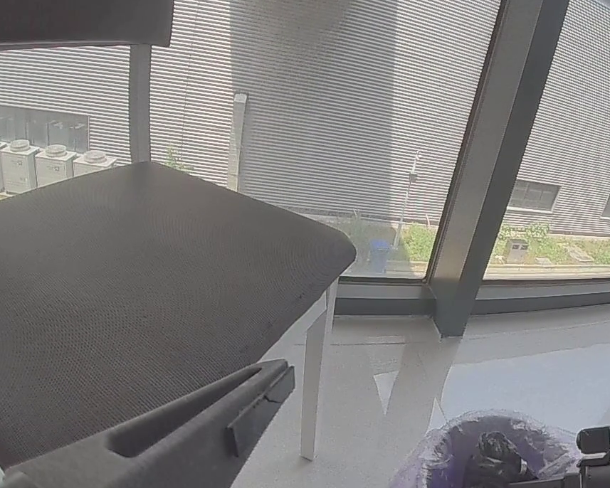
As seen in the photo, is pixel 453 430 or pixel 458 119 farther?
pixel 458 119

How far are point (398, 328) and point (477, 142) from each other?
513 millimetres

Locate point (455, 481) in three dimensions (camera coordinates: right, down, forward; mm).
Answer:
(163, 311, 412)

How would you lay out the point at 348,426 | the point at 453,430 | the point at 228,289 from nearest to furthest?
the point at 228,289
the point at 453,430
the point at 348,426

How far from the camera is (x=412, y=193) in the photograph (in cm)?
88.3

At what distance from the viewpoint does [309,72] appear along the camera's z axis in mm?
746

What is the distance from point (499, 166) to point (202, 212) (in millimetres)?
580

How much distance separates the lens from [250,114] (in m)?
0.79

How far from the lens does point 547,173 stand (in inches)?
33.64

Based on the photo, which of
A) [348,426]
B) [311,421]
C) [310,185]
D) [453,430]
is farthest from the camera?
[310,185]

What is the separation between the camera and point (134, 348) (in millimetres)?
260

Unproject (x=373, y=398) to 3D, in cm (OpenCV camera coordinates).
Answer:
(12.4, 32.3, 75.4)

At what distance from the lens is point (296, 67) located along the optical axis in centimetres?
74.2

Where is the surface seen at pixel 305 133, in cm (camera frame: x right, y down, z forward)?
(-0.6, -23.9, 81.2)

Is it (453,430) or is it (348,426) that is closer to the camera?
(453,430)

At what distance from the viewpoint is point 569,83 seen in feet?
2.37

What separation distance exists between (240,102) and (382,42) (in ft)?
1.07

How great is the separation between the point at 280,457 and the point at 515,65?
0.87 m

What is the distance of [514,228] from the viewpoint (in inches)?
37.04

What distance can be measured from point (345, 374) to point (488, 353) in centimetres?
37.2

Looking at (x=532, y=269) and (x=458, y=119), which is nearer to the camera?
(x=458, y=119)

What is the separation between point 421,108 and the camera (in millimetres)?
776

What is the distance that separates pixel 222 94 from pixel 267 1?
0.21 meters
